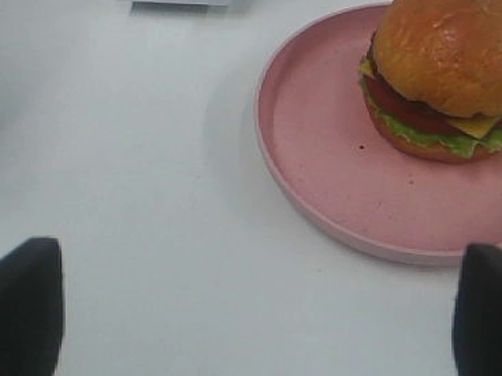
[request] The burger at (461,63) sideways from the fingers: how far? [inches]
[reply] 4.5 inches right
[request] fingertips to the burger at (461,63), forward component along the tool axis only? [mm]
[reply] 259 millimetres
